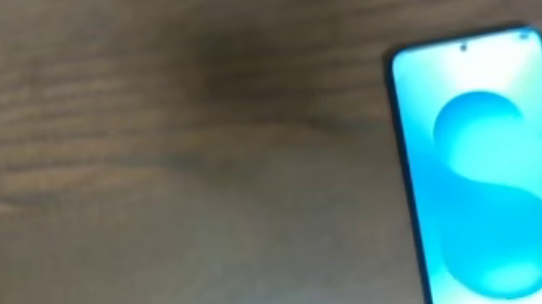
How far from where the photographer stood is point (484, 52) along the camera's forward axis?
0.877 ft

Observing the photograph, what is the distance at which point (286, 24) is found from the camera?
0.930ft

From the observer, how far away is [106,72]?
0.282 m

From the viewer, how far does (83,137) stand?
0.275m

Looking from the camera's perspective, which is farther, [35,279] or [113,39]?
[113,39]

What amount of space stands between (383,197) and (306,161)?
0.140ft

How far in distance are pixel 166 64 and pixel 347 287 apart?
6.04 inches

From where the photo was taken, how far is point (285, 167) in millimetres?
269

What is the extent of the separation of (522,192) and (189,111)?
6.66 inches

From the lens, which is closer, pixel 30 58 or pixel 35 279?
pixel 35 279

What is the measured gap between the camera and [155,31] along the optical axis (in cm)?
28.5

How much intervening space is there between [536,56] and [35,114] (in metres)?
0.262

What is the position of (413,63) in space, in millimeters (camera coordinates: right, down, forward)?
(69, -44, 268)

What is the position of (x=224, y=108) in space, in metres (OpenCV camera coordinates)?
(-0.026, -0.023, 0.276)

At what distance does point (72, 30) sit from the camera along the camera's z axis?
0.943ft

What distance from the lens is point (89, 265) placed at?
26.2 centimetres

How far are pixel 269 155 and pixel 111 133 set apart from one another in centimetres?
8.8

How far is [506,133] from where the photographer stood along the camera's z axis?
260 mm

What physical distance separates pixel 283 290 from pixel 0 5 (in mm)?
232

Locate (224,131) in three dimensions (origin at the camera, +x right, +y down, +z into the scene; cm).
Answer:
(-2.6, -1.1, 27.4)
